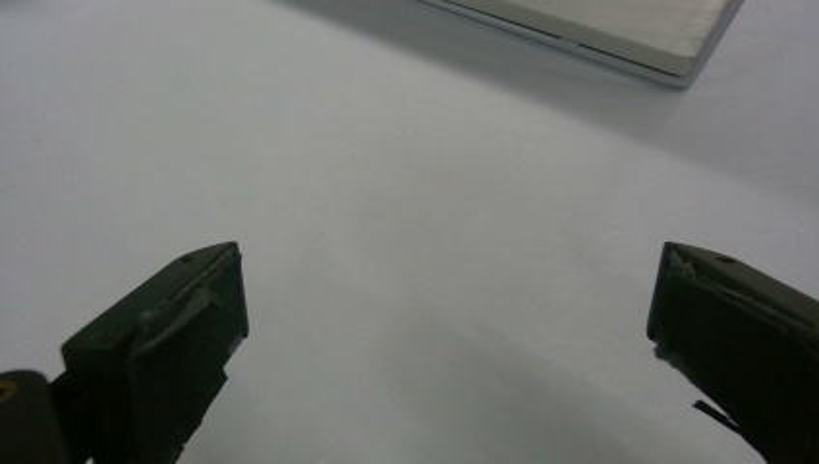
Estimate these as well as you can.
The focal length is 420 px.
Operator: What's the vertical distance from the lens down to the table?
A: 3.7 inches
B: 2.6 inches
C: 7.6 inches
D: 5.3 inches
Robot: D: 5.3 inches
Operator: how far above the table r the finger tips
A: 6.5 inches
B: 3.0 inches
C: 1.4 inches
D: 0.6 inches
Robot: C: 1.4 inches
